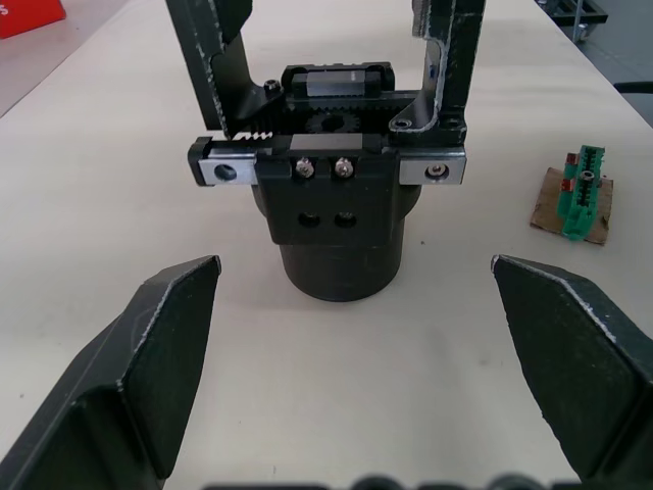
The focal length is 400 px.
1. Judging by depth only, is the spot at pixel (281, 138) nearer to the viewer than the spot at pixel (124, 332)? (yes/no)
no
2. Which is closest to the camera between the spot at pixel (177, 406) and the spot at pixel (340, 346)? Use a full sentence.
Between the spot at pixel (340, 346) and the spot at pixel (177, 406), the nearer to the camera turns out to be the spot at pixel (177, 406).
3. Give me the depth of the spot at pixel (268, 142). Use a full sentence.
The distance from the camera to the spot at pixel (268, 142) is 4.4 inches.
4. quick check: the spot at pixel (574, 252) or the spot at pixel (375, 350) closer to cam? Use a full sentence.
The nearer to the camera, of the spot at pixel (574, 252) and the spot at pixel (375, 350), is the spot at pixel (375, 350).
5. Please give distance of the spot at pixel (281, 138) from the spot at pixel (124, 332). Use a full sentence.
From the spot at pixel (281, 138) to the spot at pixel (124, 332) it is 2.6 inches.
